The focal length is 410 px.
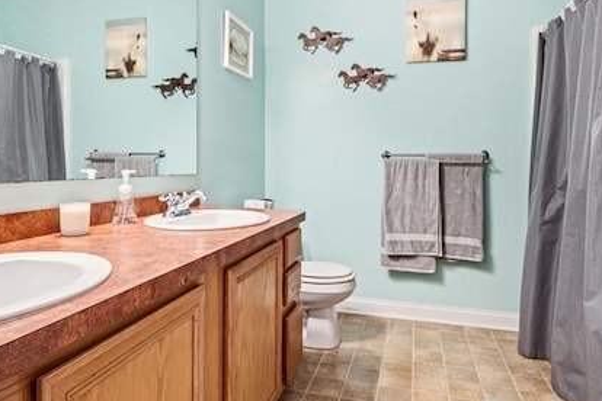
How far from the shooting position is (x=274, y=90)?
9.35 ft

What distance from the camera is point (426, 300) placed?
8.77ft

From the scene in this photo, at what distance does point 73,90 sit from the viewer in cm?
126

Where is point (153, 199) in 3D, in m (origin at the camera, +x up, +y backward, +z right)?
(0.01, -1.66, -0.60)

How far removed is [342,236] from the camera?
9.18ft

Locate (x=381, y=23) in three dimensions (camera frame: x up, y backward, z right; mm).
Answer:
(1144, -2640, 519)

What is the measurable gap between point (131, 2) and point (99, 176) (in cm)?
67

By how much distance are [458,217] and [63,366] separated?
7.70 feet

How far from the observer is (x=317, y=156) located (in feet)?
9.19

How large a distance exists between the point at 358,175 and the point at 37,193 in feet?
6.39

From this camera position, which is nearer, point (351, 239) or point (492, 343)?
point (492, 343)

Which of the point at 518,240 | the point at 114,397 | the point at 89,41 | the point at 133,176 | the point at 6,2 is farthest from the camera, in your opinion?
the point at 518,240

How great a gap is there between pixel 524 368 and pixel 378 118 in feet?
5.25

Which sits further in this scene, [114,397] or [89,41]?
[89,41]

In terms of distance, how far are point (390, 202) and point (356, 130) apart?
1.73 ft

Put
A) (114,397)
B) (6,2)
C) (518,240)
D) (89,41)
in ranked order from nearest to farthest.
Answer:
(114,397) < (6,2) < (89,41) < (518,240)

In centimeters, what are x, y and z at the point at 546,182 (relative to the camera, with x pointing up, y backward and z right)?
(9, -203, 119)

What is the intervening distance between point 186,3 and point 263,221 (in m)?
1.10

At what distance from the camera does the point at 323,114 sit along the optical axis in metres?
2.77

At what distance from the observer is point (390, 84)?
2641mm

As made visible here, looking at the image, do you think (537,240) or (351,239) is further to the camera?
(351,239)

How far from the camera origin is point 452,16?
2.51m

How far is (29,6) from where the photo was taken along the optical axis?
1.10 meters
